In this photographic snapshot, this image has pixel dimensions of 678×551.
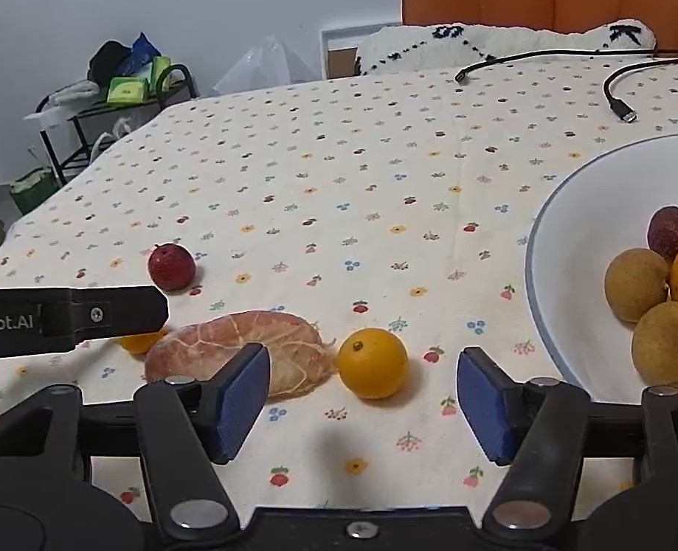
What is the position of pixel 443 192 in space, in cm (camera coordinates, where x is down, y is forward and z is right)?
(-4.6, 30.5, 5.9)

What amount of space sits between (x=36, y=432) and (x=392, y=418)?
13.3 cm

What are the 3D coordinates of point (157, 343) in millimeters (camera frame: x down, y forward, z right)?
(29, 222, -76)

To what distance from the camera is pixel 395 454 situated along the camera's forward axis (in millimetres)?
180

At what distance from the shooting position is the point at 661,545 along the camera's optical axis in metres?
0.048

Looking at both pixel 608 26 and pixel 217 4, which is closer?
pixel 608 26

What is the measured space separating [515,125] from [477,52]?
471mm

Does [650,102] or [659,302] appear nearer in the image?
[659,302]

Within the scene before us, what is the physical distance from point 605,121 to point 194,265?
0.932 ft

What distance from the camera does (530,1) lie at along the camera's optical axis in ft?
2.604

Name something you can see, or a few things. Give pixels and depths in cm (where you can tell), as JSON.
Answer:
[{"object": "red fruit", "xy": [172, 265], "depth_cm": 27.5}, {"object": "pomelo segment", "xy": [270, 333]}, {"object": "bowl", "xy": [581, 209], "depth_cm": 21.1}]

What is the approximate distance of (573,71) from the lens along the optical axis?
425 mm

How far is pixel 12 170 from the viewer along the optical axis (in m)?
2.398

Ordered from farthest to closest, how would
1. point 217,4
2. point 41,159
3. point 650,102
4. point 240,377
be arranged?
point 41,159 → point 217,4 → point 650,102 → point 240,377

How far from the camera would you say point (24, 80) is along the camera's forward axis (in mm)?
2045

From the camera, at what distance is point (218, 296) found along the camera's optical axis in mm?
271

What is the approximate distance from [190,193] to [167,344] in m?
0.181

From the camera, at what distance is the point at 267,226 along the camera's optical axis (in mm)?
316
